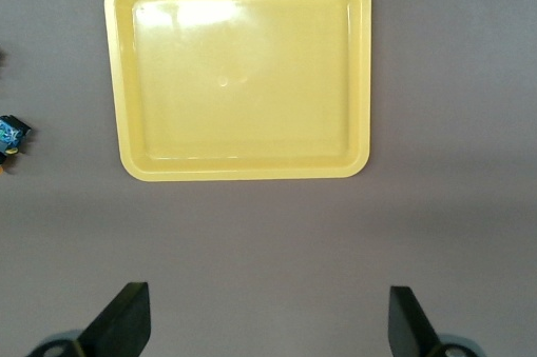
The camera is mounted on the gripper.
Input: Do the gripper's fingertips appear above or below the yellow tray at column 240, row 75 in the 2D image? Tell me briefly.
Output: The gripper's fingertips appear below the yellow tray at column 240, row 75 in the 2D image.
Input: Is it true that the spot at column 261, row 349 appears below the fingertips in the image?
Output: Yes.
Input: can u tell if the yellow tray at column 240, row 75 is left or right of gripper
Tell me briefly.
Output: Should be left.
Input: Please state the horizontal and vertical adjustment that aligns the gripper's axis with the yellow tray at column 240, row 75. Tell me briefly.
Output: Shift 67 millimeters left and 108 millimeters up.
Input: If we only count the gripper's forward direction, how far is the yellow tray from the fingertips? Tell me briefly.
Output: 404 millimeters or so.
